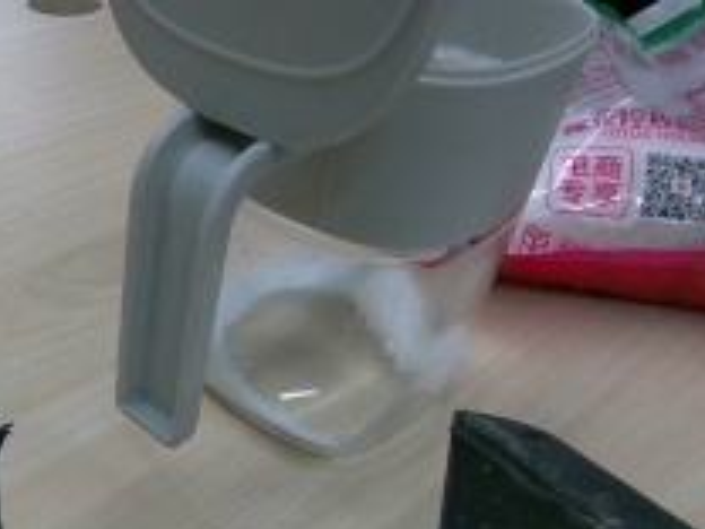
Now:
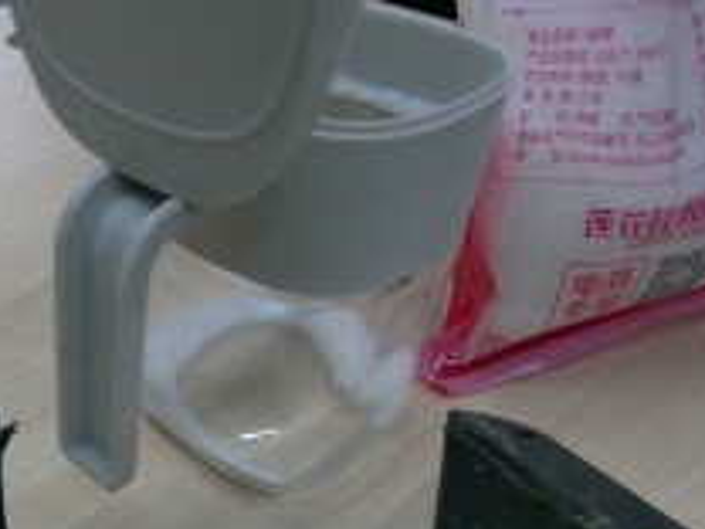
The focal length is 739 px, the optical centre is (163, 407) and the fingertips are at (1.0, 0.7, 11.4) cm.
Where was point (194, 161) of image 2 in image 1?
[291, 100]
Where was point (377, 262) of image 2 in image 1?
[452, 218]
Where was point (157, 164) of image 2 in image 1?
[247, 105]
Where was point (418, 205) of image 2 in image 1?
[501, 157]
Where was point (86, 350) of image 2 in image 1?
[158, 300]
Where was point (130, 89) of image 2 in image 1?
[226, 25]
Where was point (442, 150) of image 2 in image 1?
[529, 101]
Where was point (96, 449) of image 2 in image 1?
[155, 405]
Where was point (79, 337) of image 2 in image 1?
[152, 286]
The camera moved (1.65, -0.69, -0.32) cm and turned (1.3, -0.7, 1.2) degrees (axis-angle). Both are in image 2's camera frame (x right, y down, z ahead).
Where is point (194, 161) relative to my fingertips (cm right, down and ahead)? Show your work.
Same point in image 1: (291, 100)
Lens distortion: small
Without the rotation = (291, 100) rotated by (-1.3, 0.7, -1.2) degrees = (293, 116)
Parallax in x = 293 - 194 = 99 px
Pixels from centre = 293 - 163 = 130 px
Depth = (focal length * move right - pixels from centre * move ahead) / parallax = (739 * 1.65 - 130 * (-0.32)) / 99 = (1219.35 - (-41.6)) / 99 = 1260.95 / 99 = 12.7 cm
Right of the camera = (x - centre x) * depth / focal length = (194 - 163) * 12.7 / 739 = 0.5 cm
Down from the camera = (y - centre y) * depth / focal length = (161 - 407) * 12.7 / 739 = -4.2 cm
Offset = (right, down, depth) - fingertips = (0.5, -4.2, 12.7) - (1.0, 0.7, 11.4) = (-0.5, -4.9, 1.3) cm
Between the fingers? no
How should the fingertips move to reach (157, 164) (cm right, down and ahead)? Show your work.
Same point in image 1: (247, 105)
Lens distortion: small
Without the rotation = (247, 105) rotated by (-1.3, 0.7, -1.2) degrees = (249, 122)
Parallax in x = 249 - 157 = 92 px
Pixels from centre = 249 - 163 = 86 px
Depth = (focal length * move right - pixels from centre * move ahead) / parallax = (739 * 1.65 - 86 * (-0.32)) / 92 = (1219.35 - (-27.52)) / 92 = 1246.87 / 92 = 13.6 cm
Right of the camera = (x - centre x) * depth / focal length = (157 - 163) * 13.6 / 739 = -0.1 cm
Down from the camera = (y - centre y) * depth / focal length = (164 - 407) * 13.6 / 739 = -4.5 cm
Offset = (right, down, depth) - fingertips = (-0.1, -4.5, 13.6) - (1.0, 0.7, 11.4) = (-1.1, -5.2, 2.2) cm
Between the fingers? no
